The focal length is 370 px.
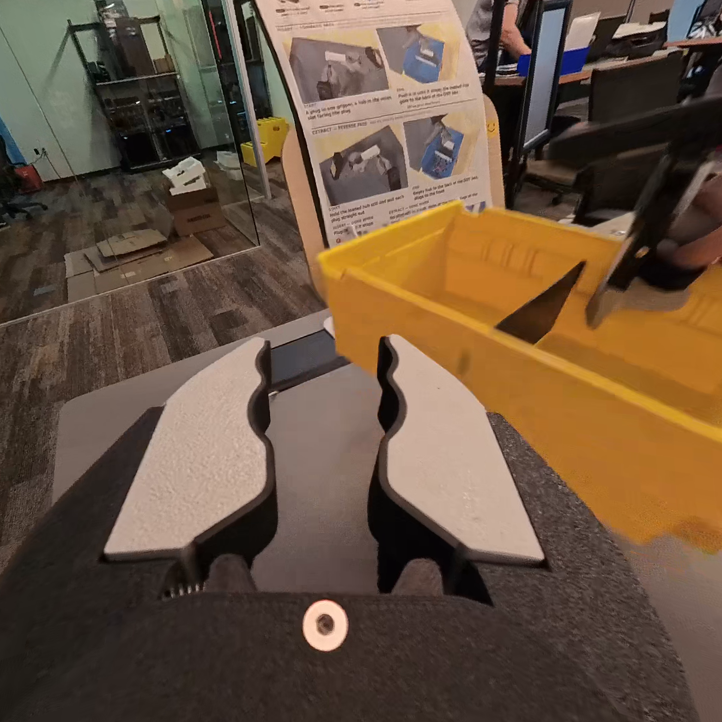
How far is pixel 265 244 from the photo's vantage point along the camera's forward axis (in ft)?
9.70

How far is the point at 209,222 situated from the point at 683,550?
11.976 feet

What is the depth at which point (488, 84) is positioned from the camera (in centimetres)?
191.4

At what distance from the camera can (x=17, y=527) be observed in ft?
3.82

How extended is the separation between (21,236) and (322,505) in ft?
16.31

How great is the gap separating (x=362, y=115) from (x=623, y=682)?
556 mm

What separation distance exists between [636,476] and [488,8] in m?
3.48

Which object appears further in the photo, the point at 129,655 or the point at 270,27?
the point at 270,27

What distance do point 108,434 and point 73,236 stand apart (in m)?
4.15

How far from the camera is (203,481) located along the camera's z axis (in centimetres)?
7.1

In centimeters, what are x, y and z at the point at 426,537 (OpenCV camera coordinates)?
(1.1, 3.1, 6.7)

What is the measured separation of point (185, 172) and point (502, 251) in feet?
11.41

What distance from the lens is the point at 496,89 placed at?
2419 mm

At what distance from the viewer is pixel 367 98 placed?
1.577 ft

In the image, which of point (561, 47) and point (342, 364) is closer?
point (342, 364)

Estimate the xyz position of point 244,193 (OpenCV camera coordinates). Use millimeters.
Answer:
(-1178, -1671, 3652)

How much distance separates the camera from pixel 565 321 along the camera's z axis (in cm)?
39.8

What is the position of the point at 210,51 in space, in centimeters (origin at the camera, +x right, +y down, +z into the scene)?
(-192.9, -391.8, 462.2)

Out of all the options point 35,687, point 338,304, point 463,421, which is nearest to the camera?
point 35,687

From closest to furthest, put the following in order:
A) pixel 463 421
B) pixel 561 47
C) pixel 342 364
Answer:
1. pixel 463 421
2. pixel 342 364
3. pixel 561 47

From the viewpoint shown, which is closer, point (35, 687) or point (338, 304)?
point (35, 687)

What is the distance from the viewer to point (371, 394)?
0.56m

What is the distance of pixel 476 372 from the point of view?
25.0 cm
